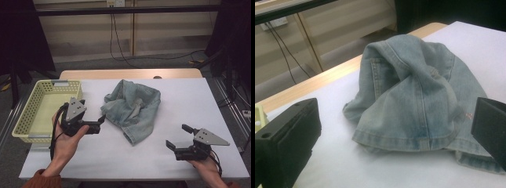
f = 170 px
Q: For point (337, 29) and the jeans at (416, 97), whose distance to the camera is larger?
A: Point (337, 29)
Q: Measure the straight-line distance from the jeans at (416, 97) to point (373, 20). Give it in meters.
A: 1.616 m
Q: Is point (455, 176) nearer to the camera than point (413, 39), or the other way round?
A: Point (455, 176)
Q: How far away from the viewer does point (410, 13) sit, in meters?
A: 1.492 m
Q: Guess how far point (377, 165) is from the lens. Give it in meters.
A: 0.255 m
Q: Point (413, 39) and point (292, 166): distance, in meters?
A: 0.245 m
